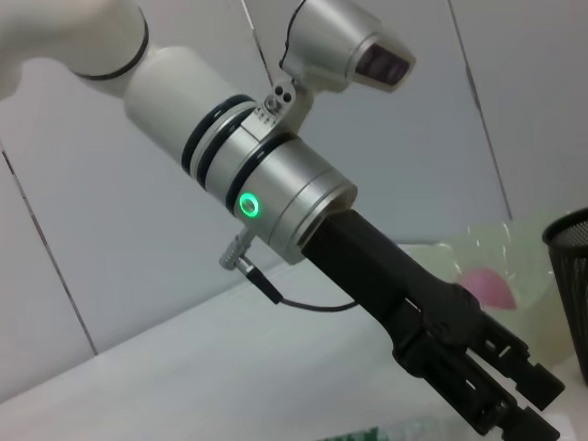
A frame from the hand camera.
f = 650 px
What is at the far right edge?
A black mesh container

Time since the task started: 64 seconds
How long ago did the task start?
The task started 64 seconds ago.

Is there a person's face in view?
No, there is no face in view.

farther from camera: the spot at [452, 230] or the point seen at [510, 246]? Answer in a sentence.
Of the two, the spot at [452, 230] and the point seen at [510, 246], the farther is the spot at [452, 230].

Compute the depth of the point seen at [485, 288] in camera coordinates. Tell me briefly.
The depth of the point seen at [485, 288] is 51.8cm.

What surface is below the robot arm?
A white tabletop

